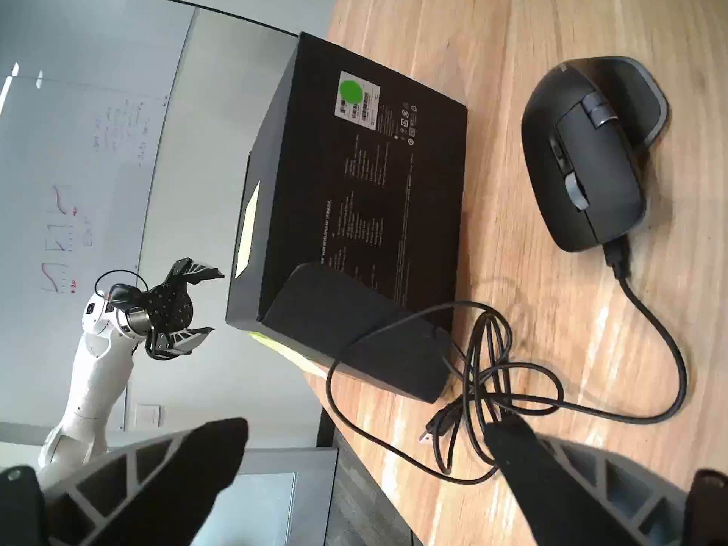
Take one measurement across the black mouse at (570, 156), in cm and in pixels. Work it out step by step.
Real size ≈ 6.6 cm
Edges: (526, 164), (651, 142)
Size in the image = √((651 − 526)² + (164 − 142)²) = 127 px
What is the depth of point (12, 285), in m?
1.544
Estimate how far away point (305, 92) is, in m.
0.248
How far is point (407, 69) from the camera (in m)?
0.420
